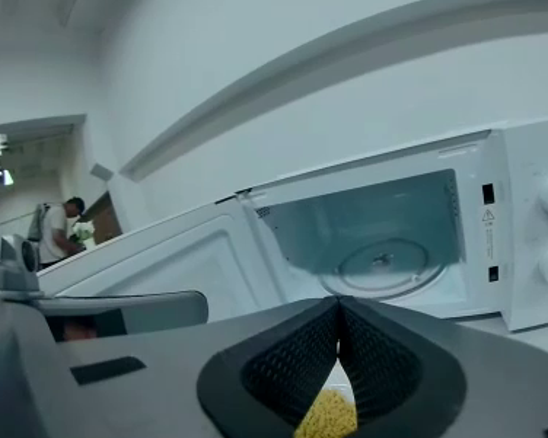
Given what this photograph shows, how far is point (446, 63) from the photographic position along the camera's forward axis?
530 millimetres

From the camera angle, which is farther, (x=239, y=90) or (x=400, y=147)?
(x=239, y=90)

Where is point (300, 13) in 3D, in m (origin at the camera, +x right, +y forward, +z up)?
(0.053, 0.674, 0.826)

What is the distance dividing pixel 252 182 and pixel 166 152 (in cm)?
89.9

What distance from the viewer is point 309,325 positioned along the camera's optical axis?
0.090 metres

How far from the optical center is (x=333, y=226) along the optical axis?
565mm

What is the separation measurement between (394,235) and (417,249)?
9.6cm

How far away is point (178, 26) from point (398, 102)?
1.387m

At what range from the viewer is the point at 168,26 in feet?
3.736

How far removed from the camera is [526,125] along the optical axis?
94mm

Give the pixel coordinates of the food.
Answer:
(328,424)

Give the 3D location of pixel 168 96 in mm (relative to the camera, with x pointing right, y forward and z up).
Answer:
(-717, 1296, 742)

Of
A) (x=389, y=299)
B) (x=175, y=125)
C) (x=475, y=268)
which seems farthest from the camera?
(x=175, y=125)

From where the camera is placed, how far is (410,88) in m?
0.650

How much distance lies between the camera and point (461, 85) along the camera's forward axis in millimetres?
528

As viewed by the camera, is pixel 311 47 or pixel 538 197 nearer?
pixel 538 197

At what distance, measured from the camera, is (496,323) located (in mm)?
187

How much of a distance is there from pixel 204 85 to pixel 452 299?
1342 millimetres
